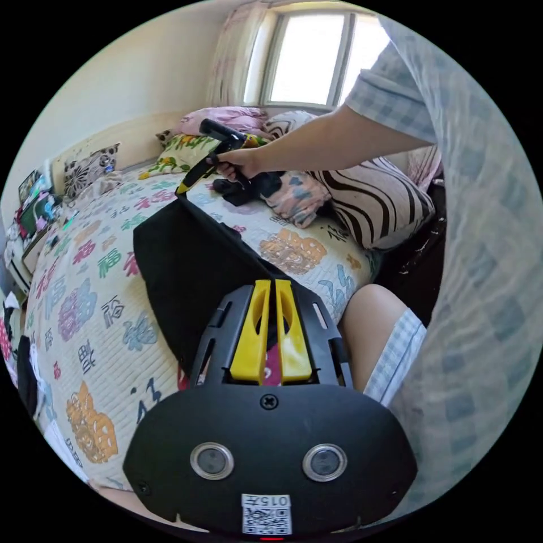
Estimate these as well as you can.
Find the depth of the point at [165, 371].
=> about 24.5 centimeters
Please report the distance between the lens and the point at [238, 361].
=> about 6.5 centimeters
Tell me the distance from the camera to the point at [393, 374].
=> about 19.7 centimeters
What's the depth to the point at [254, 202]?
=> about 73.9 centimeters
